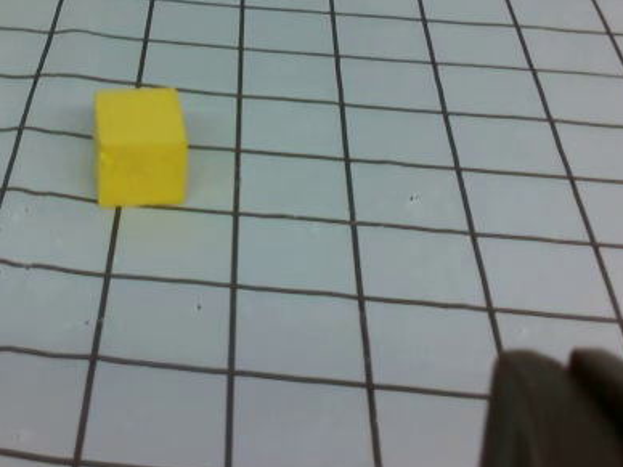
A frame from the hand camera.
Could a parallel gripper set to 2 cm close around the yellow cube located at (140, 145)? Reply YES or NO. NO
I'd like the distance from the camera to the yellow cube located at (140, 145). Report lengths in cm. approximately 39.5 cm
